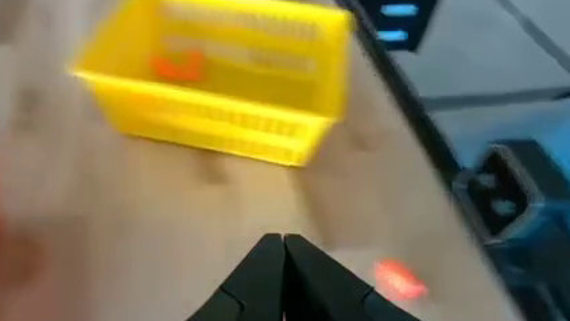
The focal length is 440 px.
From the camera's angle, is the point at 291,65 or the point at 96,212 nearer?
the point at 96,212

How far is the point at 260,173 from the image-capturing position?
275mm

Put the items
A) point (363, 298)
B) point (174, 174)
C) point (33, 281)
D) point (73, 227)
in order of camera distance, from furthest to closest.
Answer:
1. point (174, 174)
2. point (73, 227)
3. point (33, 281)
4. point (363, 298)

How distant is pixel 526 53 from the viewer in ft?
6.322

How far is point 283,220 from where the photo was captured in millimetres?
254

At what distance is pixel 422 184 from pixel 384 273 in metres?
0.074

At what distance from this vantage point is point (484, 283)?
0.243 m

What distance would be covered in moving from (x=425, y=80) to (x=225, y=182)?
62.43 inches

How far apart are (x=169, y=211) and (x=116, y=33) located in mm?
121

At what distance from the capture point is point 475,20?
206.1 centimetres

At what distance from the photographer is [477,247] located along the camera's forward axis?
0.849 feet

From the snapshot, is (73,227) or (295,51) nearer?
(73,227)

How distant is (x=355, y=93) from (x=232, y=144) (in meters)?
0.115

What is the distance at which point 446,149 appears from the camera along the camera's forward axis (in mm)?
306

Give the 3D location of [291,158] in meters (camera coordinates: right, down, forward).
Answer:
(0.004, -0.001, 0.273)

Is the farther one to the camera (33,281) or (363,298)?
(33,281)

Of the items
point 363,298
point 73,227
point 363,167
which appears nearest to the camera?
point 363,298

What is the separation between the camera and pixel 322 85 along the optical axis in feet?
1.058

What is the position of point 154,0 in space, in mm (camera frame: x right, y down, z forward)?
(-93, -114, 309)

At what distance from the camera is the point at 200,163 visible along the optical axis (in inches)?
10.79

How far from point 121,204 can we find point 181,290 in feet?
0.215

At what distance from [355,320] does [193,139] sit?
223 mm

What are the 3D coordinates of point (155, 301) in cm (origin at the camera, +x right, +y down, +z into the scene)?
(-6.5, 7.1, 21.1)
